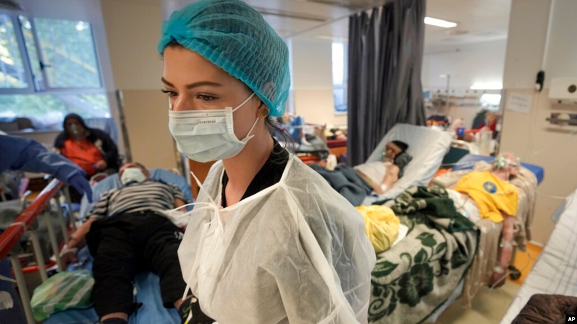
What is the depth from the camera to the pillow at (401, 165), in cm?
276.0
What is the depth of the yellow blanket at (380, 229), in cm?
157.1
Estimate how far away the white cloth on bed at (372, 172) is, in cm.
277.0
